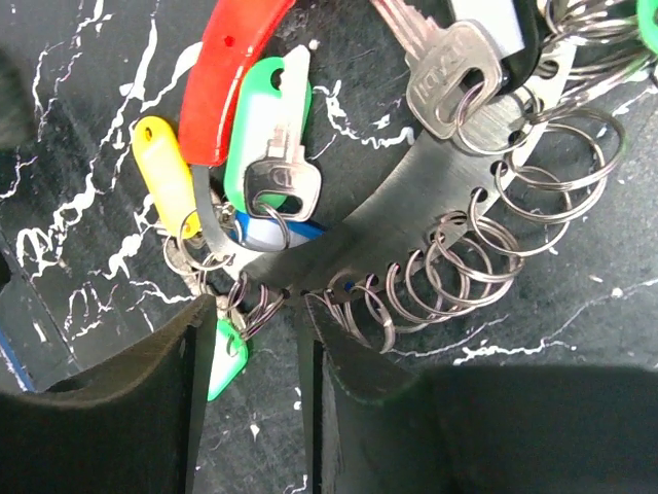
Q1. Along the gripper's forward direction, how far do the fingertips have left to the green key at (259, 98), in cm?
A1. 3.7 cm from the fingertips.

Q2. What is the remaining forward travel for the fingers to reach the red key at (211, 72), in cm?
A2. The red key at (211, 72) is 4.8 cm ahead.

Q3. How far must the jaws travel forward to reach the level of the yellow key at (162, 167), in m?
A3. Around 0.051 m to go.

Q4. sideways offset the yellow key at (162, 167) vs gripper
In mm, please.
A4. Just about 35 mm to the left.

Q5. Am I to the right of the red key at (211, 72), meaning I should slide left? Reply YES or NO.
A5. YES

